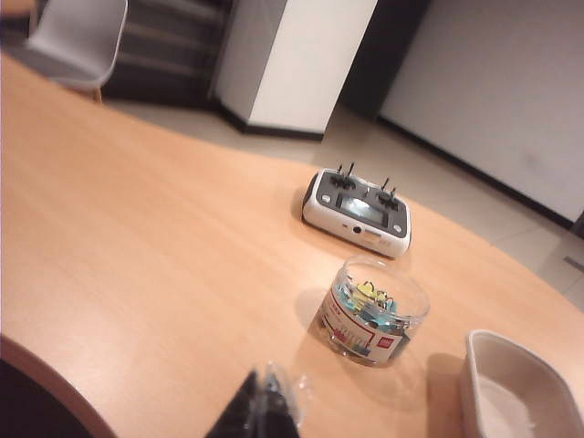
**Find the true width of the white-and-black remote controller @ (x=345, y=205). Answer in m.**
About 0.172 m.

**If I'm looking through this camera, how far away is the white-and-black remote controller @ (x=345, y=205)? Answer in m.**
About 0.633 m.

